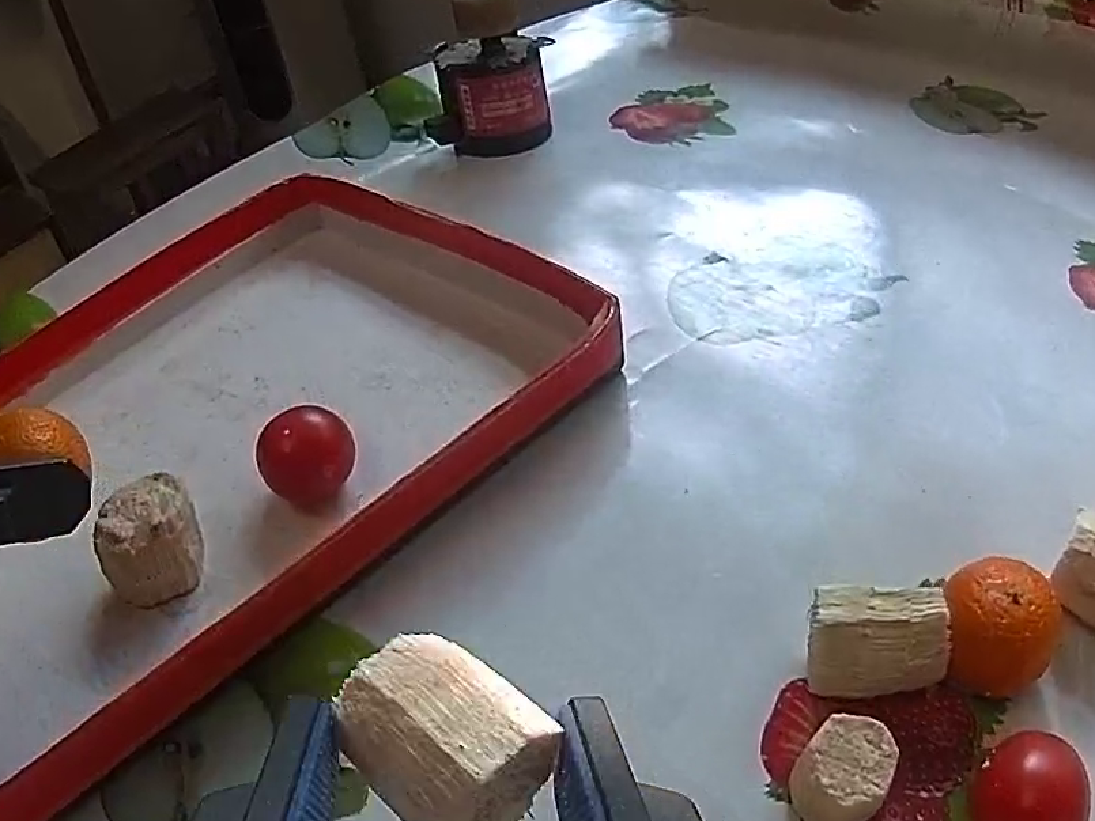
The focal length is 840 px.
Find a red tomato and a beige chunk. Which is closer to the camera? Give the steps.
Red tomato: pixel (1033, 787), depth ≈ 14.4 cm
Beige chunk: pixel (435, 731), depth ≈ 11.1 cm
Comparison: 11.1 < 14.4
Closer: beige chunk
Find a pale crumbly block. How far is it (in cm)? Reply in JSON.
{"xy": [875, 639], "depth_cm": 18.0}
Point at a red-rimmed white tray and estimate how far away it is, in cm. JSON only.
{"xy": [444, 339], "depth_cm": 32.2}
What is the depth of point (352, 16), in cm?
201.5
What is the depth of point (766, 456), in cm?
25.5
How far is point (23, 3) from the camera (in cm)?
156.2
